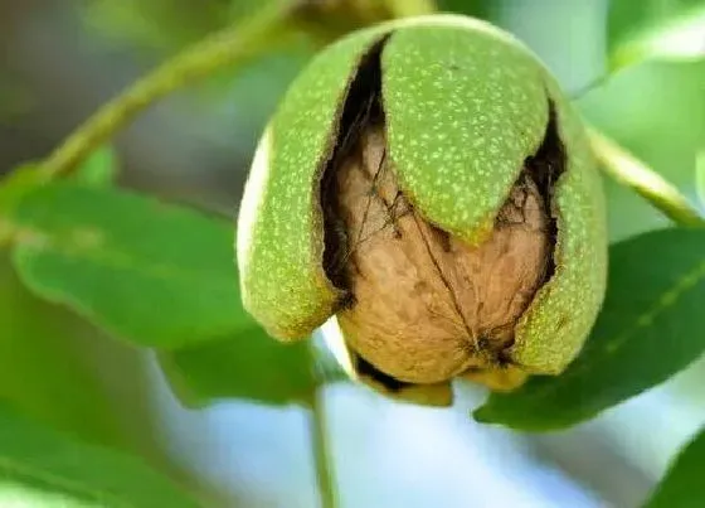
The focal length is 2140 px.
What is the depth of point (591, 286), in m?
0.259
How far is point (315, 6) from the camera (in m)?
0.341
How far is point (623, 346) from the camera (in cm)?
27.9
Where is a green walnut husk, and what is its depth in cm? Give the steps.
Position in the image: (426, 212)
Endpoints: (327, 49), (528, 375)
Size in the image = sqrt((528 - 327)**2 + (375 - 49)**2) = 383 px
Physical size ~ 4.7 cm
Depth = focal length * physical size / size in the image = 2140 * 4.7 / 383 = 26.3 cm
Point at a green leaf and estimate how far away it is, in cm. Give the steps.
Position in the image: (130, 264)
Endpoints: (14, 218), (251, 322)
Size in the image = sqrt((251 - 14)**2 + (322 - 218)**2) = 259 px
Physical size ~ 4.0 cm
Depth = focal length * physical size / size in the image = 2140 * 4.0 / 259 = 33.1 cm
